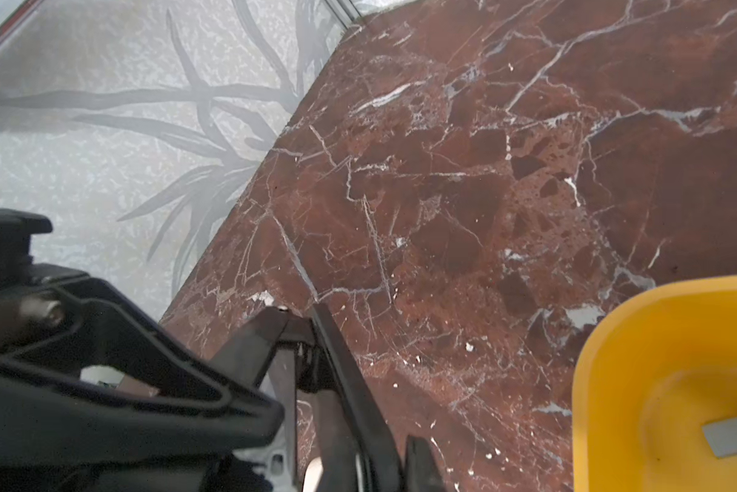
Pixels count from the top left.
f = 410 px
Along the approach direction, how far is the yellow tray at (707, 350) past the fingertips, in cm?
8.5
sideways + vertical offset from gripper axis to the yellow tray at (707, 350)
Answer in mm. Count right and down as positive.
[+160, +52]
